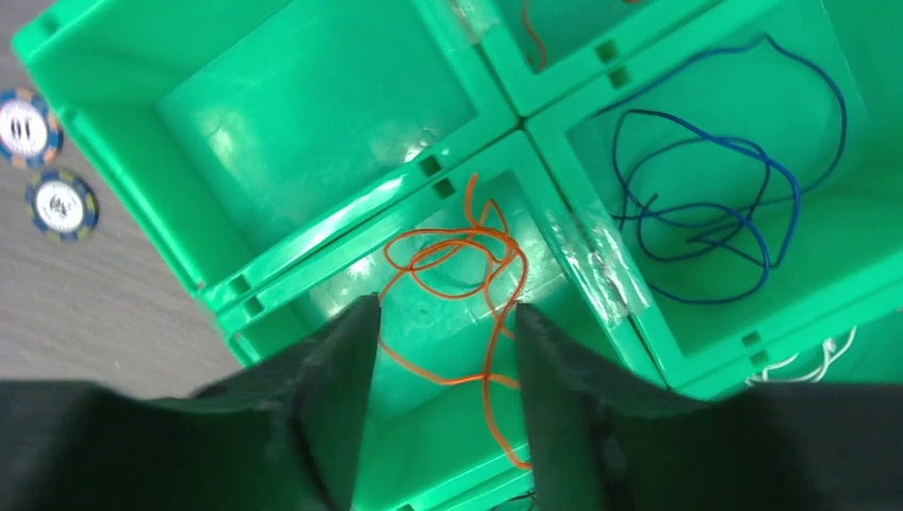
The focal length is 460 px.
Bucketing x into two bins where bin 0 is the left half, which does the part of the green tray at (264, 114) fall in, column 0 or column 1? column 0
Which way should the green tray at (264, 114) slide to get farther from the centre of the photo, right or left? left
